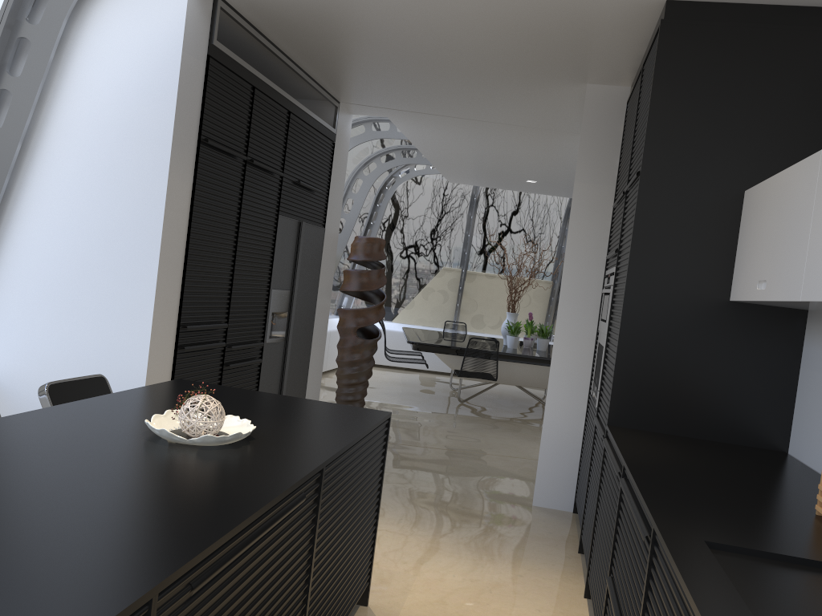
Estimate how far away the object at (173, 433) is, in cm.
226.8
